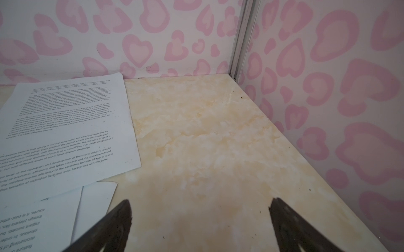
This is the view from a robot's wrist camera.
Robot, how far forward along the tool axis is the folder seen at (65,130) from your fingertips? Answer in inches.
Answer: 6.0 inches
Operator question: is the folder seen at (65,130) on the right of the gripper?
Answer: no
